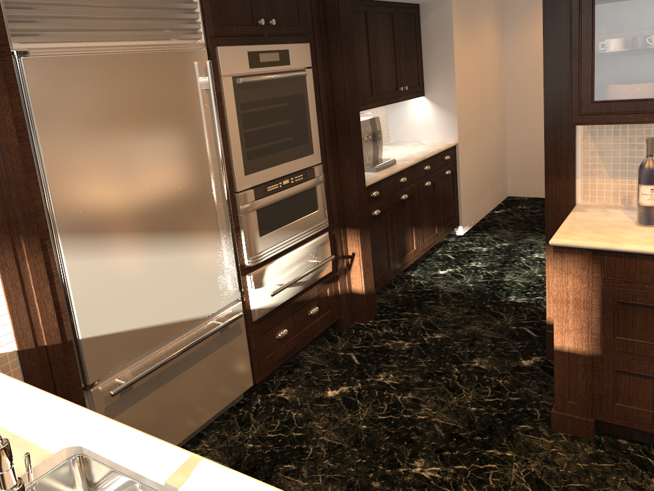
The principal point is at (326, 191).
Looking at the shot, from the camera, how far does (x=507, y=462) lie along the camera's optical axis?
2.38 meters

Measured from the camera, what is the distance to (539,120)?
6263mm

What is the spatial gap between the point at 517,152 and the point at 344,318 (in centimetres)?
371

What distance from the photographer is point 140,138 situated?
7.57 feet

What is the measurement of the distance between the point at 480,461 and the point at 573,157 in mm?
1497

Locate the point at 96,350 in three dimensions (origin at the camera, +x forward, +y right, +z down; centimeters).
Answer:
(218, -89, 61)

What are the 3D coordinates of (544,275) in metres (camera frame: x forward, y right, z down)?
(4.28, 1.65, 0.63)

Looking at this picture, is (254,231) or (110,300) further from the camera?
(254,231)

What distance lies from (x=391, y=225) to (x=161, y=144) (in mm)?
2192

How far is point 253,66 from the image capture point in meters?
2.86

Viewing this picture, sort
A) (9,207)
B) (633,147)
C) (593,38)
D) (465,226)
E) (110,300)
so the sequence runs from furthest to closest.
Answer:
1. (465,226)
2. (633,147)
3. (593,38)
4. (110,300)
5. (9,207)

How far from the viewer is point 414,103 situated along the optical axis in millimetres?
5364

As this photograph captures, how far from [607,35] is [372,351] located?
6.97 ft

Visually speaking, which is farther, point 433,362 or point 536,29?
point 536,29

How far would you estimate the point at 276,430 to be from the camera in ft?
9.02

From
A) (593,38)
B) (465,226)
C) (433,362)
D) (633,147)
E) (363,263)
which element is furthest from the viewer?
(465,226)

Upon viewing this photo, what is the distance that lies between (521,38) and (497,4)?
48 centimetres

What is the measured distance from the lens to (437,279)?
440 centimetres

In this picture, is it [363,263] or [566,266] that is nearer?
[566,266]

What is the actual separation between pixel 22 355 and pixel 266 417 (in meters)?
1.32

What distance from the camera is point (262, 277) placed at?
2965 millimetres

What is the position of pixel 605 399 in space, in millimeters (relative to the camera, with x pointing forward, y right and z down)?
(2414, 1191, 888)

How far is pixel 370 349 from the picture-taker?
3.44 metres
